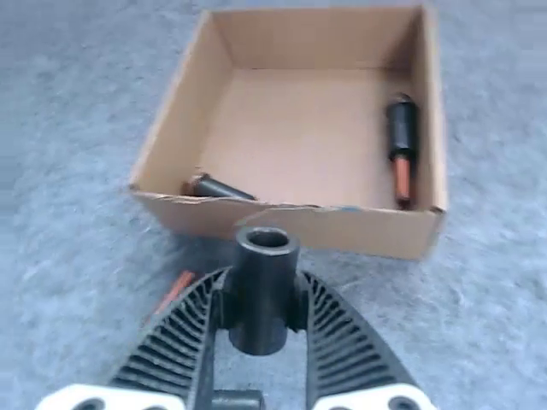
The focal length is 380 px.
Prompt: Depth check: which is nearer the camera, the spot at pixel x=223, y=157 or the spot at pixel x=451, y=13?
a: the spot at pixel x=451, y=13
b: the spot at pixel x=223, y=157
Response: b

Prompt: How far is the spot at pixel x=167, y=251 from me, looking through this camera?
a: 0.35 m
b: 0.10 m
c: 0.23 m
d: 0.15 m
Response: c

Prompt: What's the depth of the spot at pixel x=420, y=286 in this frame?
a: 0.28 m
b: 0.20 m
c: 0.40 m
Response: b

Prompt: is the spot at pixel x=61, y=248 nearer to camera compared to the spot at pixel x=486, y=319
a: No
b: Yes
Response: a

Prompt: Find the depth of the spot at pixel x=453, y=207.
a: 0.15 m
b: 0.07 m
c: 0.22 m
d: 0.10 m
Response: c

